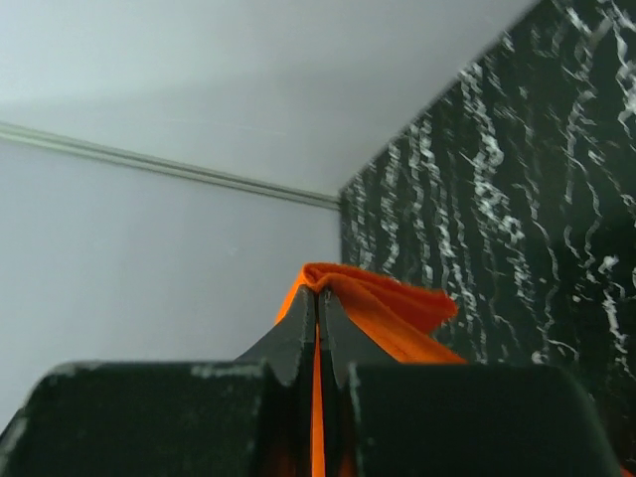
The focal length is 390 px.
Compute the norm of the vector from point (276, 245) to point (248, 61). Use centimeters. The distance separating point (276, 245) and point (248, 61) is roughly 48.7cm.
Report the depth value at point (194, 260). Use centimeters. The camera is separated from point (194, 260) by 93.2cm.
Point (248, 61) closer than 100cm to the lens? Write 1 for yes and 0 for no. 1
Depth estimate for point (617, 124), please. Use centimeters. Point (617, 124) lies at roughly 43.9cm from the camera.
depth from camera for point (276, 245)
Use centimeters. Measured from the camera, point (276, 245) is 103.7cm away.
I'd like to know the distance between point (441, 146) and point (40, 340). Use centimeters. The distance of point (441, 146) from point (40, 340) is about 86.3cm.
